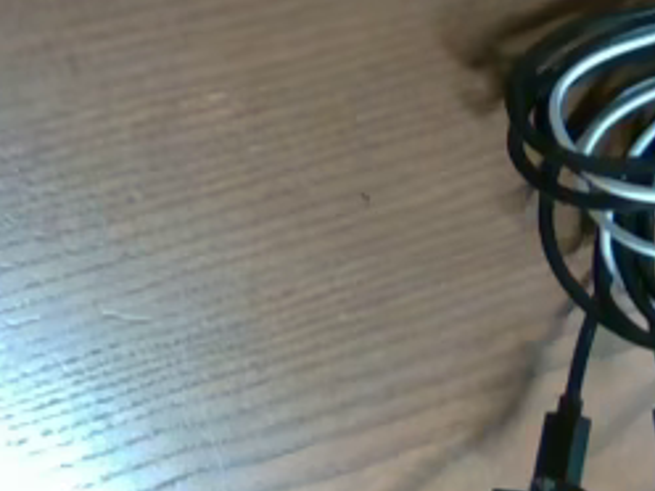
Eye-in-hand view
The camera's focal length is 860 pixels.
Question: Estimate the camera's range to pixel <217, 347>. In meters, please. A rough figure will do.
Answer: 0.24 meters or so.

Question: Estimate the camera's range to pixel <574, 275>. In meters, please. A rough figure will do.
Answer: 0.29 meters or so.

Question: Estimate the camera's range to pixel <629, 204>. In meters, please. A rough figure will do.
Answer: 0.22 meters or so.

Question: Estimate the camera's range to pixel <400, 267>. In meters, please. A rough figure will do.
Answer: 0.26 meters or so.

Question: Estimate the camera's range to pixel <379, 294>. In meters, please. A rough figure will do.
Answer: 0.26 meters or so.

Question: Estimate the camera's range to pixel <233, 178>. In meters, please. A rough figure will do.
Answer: 0.23 meters or so.

